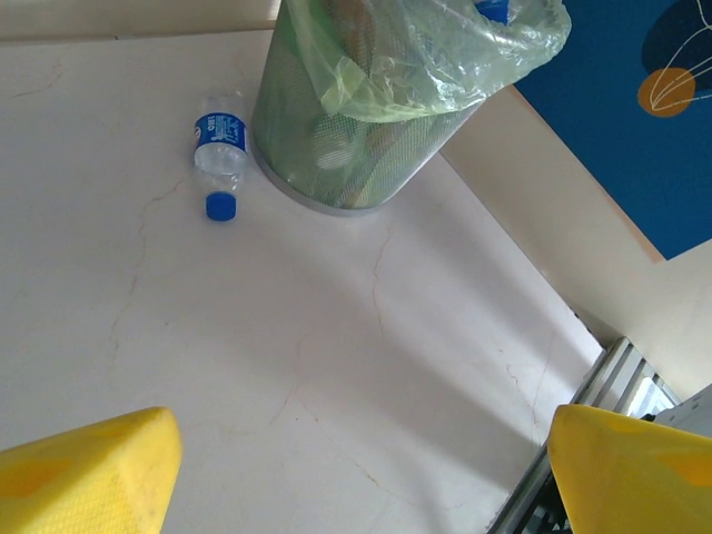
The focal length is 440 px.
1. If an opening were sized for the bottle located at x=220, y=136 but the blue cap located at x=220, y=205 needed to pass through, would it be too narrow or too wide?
too wide
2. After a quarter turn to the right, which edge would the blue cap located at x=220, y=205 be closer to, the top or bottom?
top
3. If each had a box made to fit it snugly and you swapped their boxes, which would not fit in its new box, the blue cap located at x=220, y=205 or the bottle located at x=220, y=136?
the bottle
